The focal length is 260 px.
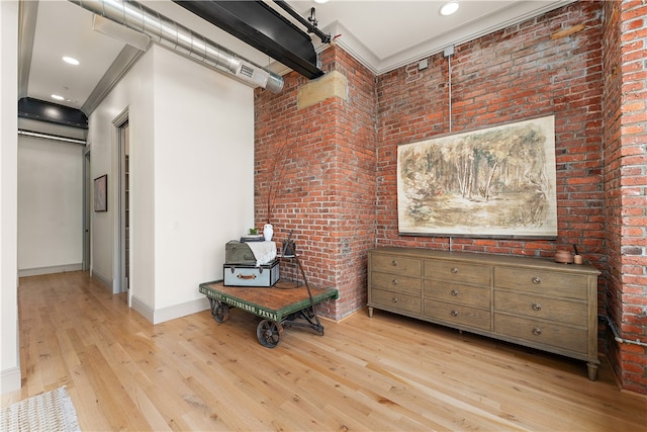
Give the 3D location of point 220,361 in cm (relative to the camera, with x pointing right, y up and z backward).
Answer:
(-88, -125, -226)

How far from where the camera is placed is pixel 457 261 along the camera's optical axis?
8.56 ft

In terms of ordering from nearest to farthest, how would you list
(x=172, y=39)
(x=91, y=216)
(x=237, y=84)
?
(x=172, y=39) → (x=237, y=84) → (x=91, y=216)

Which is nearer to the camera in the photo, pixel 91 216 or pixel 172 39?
pixel 172 39

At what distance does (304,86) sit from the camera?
3412 millimetres

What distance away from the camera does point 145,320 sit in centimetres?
312

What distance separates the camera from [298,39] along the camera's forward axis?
9.59ft

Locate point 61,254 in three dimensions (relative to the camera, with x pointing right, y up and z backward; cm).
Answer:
(-563, -82, -566)

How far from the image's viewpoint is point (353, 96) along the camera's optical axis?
3400mm

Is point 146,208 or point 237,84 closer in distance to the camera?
point 146,208

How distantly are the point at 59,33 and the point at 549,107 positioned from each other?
5.55 m

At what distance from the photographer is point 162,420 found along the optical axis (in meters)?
1.61

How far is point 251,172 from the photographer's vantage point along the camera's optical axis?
410cm

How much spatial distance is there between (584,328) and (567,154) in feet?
5.11

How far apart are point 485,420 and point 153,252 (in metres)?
3.43

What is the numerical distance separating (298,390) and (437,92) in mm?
3480

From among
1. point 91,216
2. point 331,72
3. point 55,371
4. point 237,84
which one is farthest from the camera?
point 91,216

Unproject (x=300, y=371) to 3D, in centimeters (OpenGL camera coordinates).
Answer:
(-18, -125, -212)

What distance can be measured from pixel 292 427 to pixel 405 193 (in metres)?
2.79

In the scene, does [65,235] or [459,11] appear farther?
[65,235]

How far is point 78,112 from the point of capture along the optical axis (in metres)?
5.54

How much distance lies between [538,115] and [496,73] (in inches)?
25.9

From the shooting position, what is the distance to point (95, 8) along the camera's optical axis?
2016 mm
